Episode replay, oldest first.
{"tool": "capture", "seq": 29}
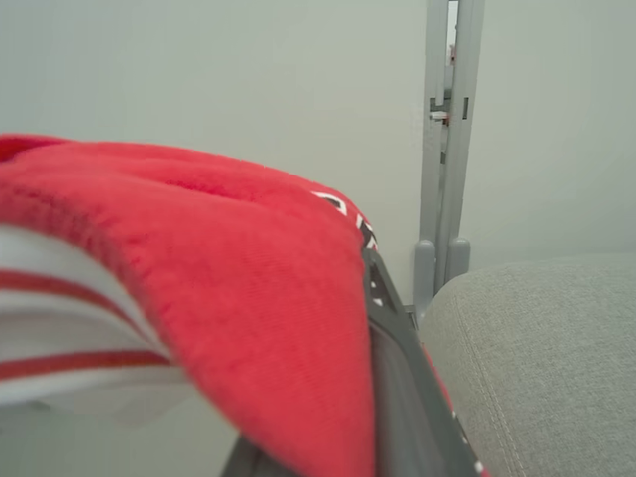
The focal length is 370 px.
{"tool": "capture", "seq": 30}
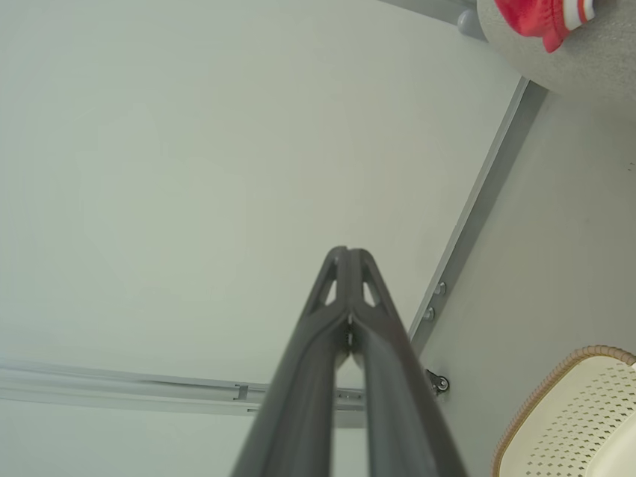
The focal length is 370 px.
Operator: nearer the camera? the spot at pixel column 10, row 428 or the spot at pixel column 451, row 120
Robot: the spot at pixel column 451, row 120
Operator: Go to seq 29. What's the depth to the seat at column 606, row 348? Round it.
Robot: 28 centimeters
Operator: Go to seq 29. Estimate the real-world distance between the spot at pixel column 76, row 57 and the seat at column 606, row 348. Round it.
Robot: 76 centimeters
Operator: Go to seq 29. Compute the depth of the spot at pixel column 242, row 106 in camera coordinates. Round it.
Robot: 59 centimeters
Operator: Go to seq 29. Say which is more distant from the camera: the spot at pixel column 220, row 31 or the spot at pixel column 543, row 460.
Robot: the spot at pixel column 220, row 31
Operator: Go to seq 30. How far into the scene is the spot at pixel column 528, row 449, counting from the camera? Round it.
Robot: 42 centimeters
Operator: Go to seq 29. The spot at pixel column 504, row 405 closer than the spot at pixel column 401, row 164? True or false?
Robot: true
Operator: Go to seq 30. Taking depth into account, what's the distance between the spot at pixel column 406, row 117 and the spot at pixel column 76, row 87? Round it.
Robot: 48 centimeters
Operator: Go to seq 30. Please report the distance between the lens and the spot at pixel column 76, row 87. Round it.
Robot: 50 centimeters
